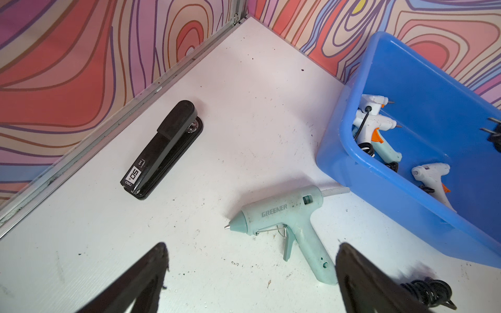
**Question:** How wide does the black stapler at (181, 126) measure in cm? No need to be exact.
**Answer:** 5

